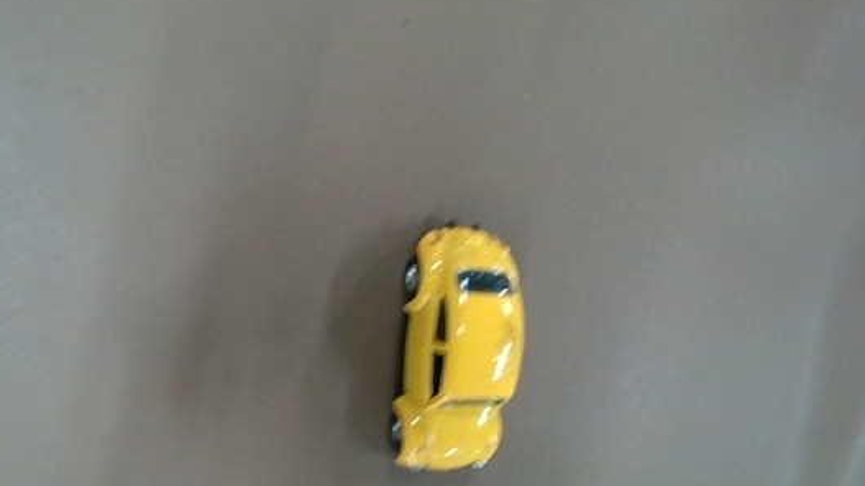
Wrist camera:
Across, is the car bigger than 3.3cm?
Options: Yes | No
=> Yes
What's the distance to the car from the camera position?
Options: 25.1cm | 40.7cm | 66.0cm
=> 25.1cm
What is the length of the car at its widest or tallest, whichever is longer?
Options: 10.3cm | 16.6cm | 26.8cm
=> 10.3cm
